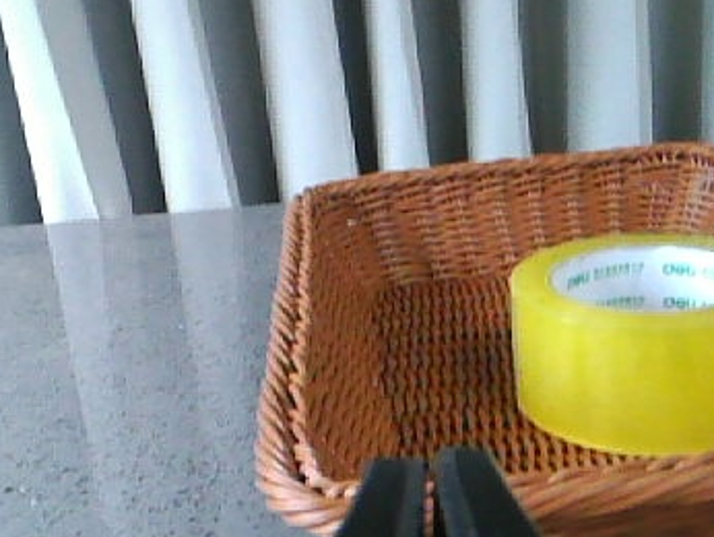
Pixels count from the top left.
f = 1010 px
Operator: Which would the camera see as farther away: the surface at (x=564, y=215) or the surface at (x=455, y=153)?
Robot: surface at (x=455, y=153)
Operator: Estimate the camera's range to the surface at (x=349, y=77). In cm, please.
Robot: 76.8
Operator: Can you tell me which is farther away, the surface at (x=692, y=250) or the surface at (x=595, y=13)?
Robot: surface at (x=595, y=13)
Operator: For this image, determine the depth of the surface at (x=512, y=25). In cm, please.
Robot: 73.4
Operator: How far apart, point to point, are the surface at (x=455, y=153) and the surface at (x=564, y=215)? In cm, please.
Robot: 26.1
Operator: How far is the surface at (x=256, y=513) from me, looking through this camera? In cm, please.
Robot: 36.8
